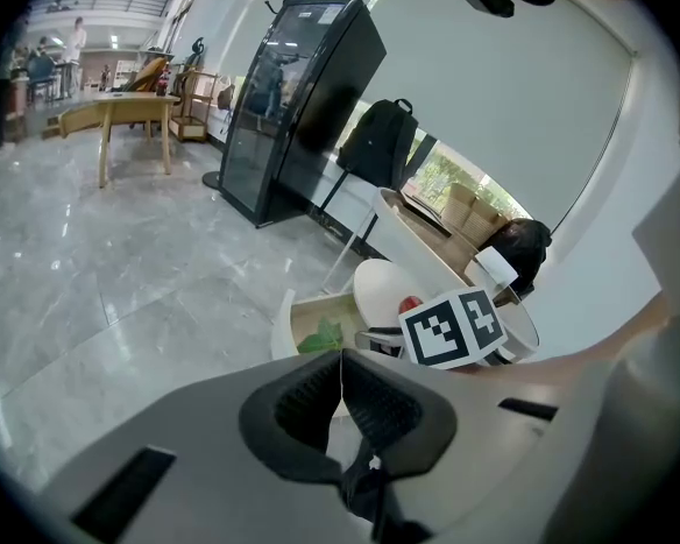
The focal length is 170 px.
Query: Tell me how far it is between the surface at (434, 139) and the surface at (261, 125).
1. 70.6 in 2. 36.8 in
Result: 2
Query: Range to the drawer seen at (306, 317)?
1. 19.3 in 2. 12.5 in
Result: 1
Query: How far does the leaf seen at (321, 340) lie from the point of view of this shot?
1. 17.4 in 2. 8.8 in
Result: 1
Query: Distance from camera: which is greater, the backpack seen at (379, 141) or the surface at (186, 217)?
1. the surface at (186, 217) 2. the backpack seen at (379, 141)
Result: 2
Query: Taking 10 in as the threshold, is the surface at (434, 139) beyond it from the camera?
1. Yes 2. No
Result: 1
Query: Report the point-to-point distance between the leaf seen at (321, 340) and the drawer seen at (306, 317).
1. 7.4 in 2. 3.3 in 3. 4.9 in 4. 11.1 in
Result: 2
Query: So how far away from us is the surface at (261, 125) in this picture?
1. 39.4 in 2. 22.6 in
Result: 2
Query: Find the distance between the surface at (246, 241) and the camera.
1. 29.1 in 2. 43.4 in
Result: 1
